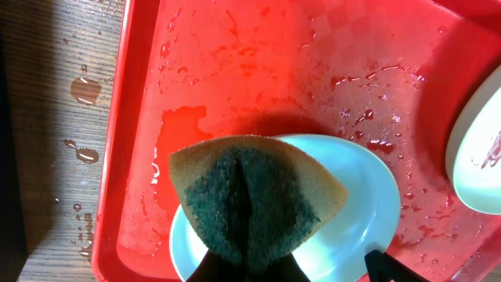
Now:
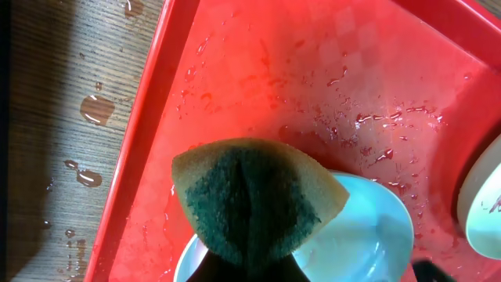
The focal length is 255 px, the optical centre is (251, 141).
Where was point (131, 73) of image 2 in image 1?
[112, 53]
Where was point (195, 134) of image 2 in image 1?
[177, 107]
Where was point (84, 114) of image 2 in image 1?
[75, 96]
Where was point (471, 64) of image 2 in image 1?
[444, 17]
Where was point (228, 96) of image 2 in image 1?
[203, 68]
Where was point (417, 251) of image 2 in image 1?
[411, 212]
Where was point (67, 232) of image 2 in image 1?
[75, 206]
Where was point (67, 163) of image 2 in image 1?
[66, 142]
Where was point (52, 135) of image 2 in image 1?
[49, 117]
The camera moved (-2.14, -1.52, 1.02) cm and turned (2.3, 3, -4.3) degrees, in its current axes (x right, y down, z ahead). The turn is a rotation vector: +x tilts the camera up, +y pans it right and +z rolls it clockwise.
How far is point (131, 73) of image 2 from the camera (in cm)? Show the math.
Match in image 1: (112, 53)
Lens distortion: small
Without the rotation = (112, 53) rotated by (-2.3, -3, 4.3) degrees = (103, 51)
Shift in x = 103 - 131 = -28 px
Pixels from centre = 103 - 251 = -148 px
Depth = (focal length × move right - pixels from centre × move ahead) / shift = (255 × (-2.14) - (-148) × 1.02) / (-28) = (-545.7 - (-150.96)) / (-28) = -394.74 / (-28) = 14.1 cm
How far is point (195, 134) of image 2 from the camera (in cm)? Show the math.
Match in image 1: (177, 107)
Lens distortion: small
Without the rotation = (177, 107) rotated by (-2.3, -3, 4.3) degrees = (165, 111)
Shift in x = 165 - 195 = -30 px
Pixels from centre = 165 - 251 = -86 px
Depth = (focal length × move right - pixels from centre × move ahead) / shift = (255 × (-2.14) - (-86) × 1.02) / (-30) = (-545.7 - (-87.72)) / (-30) = -457.98 / (-30) = 15.3 cm
